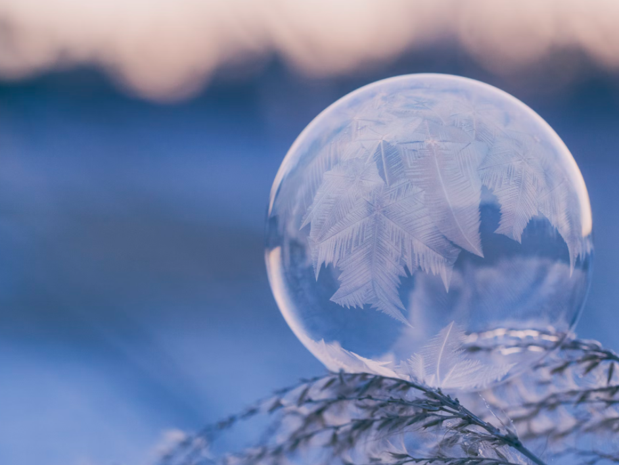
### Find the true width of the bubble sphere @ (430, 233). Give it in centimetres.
About 5.0 cm, judging by the image.

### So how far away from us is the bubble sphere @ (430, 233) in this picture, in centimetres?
Approximately 13.2 cm.

